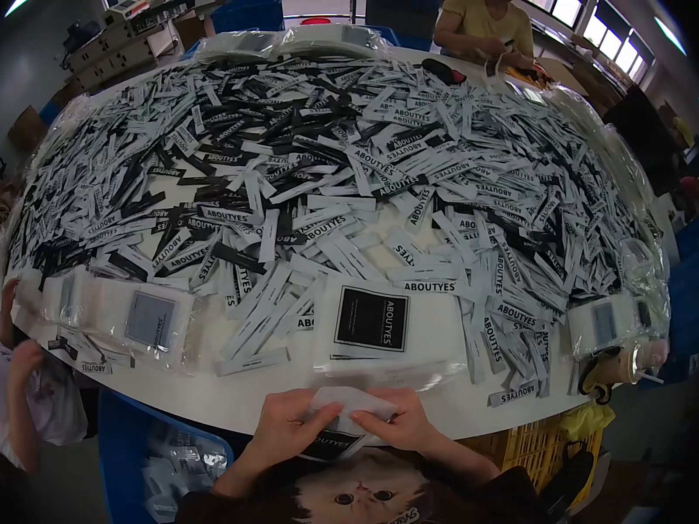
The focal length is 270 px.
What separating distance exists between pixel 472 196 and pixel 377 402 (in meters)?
0.408

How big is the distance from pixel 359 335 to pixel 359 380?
0.067 metres

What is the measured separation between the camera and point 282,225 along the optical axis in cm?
43.5

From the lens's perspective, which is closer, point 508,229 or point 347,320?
point 347,320

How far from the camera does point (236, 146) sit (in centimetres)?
52.9

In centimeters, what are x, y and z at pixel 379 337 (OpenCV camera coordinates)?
(4.5, 11.0, 38.0)

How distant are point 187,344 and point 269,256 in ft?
0.640

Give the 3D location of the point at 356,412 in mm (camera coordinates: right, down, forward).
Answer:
(11, 168, 267)

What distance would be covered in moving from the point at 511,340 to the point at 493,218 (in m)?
0.233

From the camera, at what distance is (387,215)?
488 mm

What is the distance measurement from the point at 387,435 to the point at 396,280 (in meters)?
0.249

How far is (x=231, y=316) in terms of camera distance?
39.8cm

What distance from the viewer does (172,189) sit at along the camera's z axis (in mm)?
484

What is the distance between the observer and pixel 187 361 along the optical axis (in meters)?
0.335

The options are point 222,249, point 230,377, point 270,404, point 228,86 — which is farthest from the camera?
point 228,86

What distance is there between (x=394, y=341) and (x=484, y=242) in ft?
0.774

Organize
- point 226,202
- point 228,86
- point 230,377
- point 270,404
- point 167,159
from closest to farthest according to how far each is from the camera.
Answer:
1. point 270,404
2. point 230,377
3. point 226,202
4. point 167,159
5. point 228,86

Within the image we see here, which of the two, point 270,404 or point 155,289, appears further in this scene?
point 155,289

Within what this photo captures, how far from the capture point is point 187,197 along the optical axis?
1.553 feet

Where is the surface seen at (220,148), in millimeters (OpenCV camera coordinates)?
(-293, -262, 525)

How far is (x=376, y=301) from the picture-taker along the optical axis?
1.313ft

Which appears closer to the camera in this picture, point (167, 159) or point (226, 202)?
point (226, 202)

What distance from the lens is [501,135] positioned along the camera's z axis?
516 mm
